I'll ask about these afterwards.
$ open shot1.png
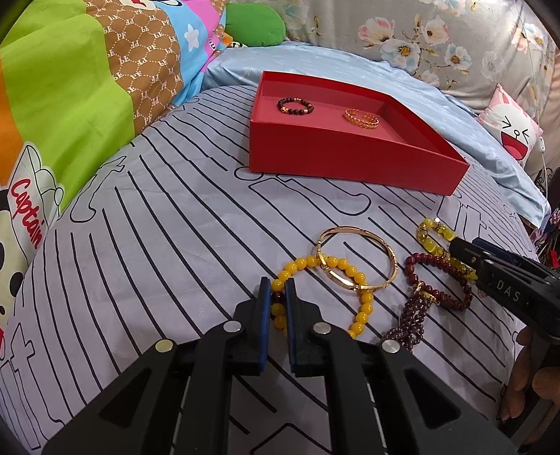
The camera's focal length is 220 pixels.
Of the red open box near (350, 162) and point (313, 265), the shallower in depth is point (313, 265).
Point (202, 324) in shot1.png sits 10.9 cm from the camera.
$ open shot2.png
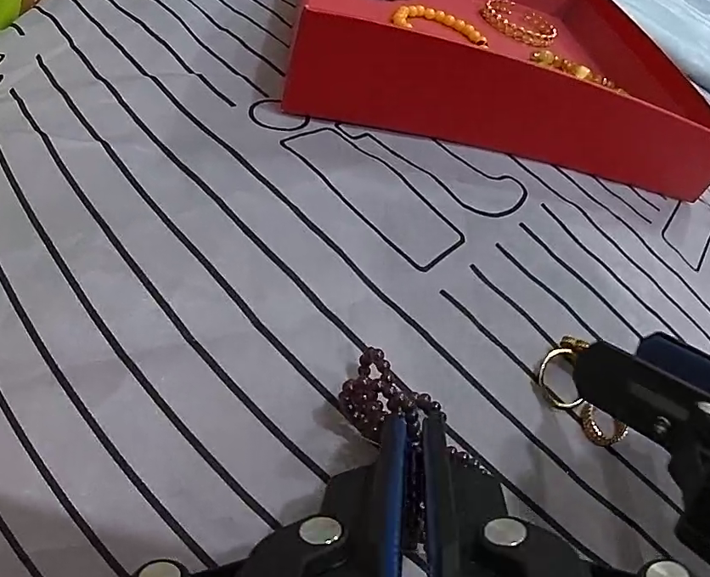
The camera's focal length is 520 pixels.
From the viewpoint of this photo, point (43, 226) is 14.8 cm away.
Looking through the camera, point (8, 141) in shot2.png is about 16.3 cm away.
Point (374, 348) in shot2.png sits 15.3 cm from the camera.
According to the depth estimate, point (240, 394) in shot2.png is 13.7 cm from the camera.
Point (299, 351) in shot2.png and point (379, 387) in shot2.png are 2.5 cm apart.
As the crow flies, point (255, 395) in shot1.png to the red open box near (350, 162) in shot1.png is 18.5 cm.
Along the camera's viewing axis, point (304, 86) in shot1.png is 32.8 cm out.
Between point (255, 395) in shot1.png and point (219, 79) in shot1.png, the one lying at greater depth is point (219, 79) in shot1.png.
